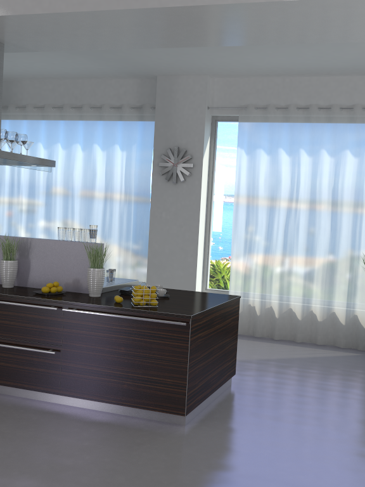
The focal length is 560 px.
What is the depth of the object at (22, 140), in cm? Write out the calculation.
Edges: (21, 133), (21, 147)
Real size: about 13.7 cm
Size in pixels = 147 - 133 = 14 px
Distance from the camera = focal length * real size / size in pixels = 560 * 13.7 / 14 = 548.0 cm
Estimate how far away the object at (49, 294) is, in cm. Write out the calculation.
Edges: (33, 292), (65, 293)
Real size: about 27.3 cm
Size in pixels = sqrt((65 - 33)^2 + (293 - 292)^2) = 32 px
Distance from the camera = focal length * real size / size in pixels = 560 * 27.3 / 32 = 477.8 cm
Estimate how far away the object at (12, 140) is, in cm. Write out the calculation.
Edges: (9, 131), (11, 152)
Real size: about 21.1 cm
Size in pixels = sqrt((11 - 9)^2 + (152 - 131)^2) = 21 px
Distance from the camera = focal length * real size / size in pixels = 560 * 21.1 / 21 = 562.7 cm
